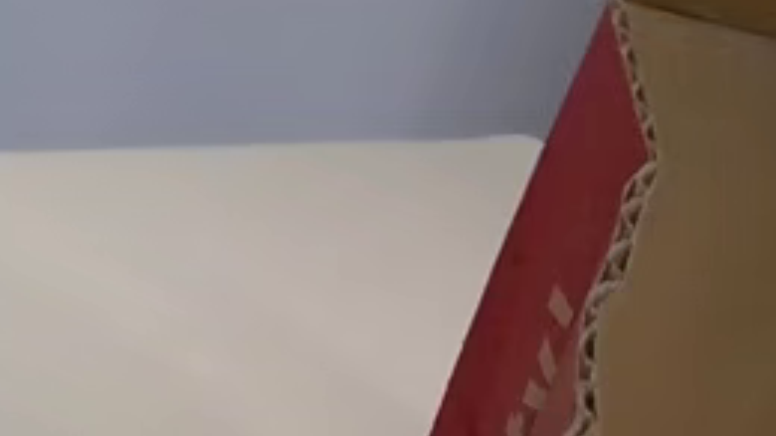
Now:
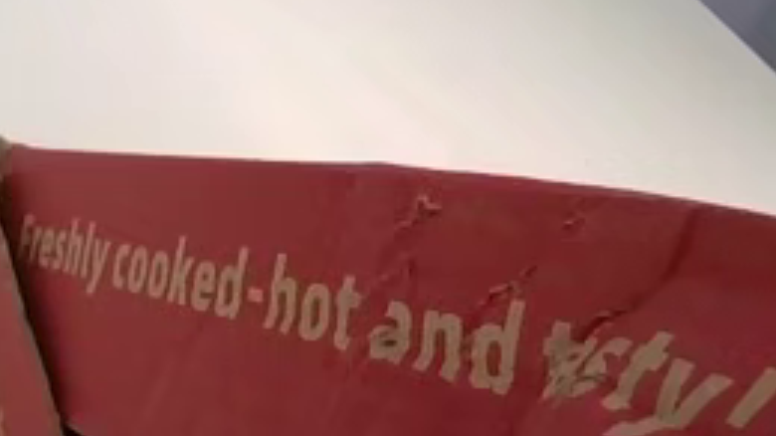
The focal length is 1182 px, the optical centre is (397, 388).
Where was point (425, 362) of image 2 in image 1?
moved
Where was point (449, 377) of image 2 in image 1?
moved
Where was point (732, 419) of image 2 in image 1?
moved
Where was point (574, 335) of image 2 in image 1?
moved
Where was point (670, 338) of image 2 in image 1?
moved
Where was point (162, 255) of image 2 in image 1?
out of view
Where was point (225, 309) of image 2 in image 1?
out of view
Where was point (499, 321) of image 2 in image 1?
moved
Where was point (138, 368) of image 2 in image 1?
out of view
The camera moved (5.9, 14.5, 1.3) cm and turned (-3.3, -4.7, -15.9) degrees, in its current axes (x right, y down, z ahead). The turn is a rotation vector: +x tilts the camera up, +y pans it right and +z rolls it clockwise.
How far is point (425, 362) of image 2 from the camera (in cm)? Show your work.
In image 1: it moved, so can't triangulate
Estimated depth: about 10.7 cm
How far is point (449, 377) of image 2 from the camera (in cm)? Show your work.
In image 1: it moved, so can't triangulate
Estimated depth: about 10.4 cm
